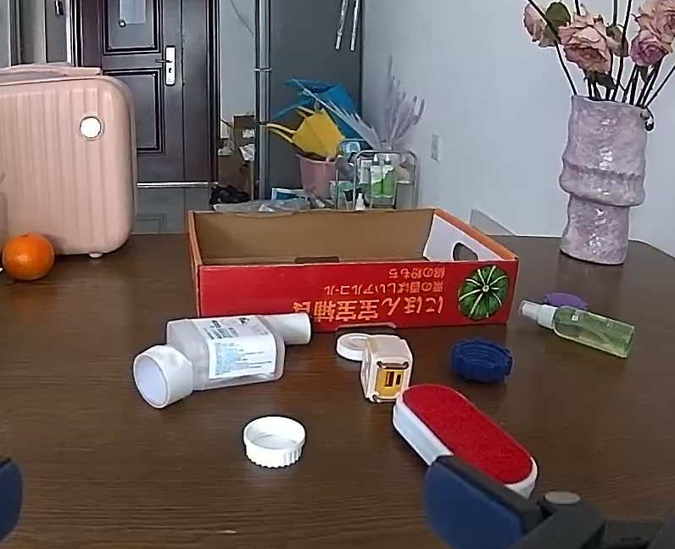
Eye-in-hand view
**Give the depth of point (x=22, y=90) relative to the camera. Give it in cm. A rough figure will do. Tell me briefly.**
The camera depth at point (x=22, y=90) is 70 centimeters.

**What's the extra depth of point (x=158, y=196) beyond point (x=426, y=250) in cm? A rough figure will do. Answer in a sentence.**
Seen from the camera, point (x=158, y=196) lies further off than point (x=426, y=250) by about 381 centimeters.

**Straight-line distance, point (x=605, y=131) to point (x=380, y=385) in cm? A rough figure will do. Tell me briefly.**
As the crow flies, point (x=605, y=131) to point (x=380, y=385) is 59 centimeters.

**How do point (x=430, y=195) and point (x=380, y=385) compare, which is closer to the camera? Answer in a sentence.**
In the depth comparison of point (x=430, y=195) and point (x=380, y=385), the closer one is point (x=380, y=385).

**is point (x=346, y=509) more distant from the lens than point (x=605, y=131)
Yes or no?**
no

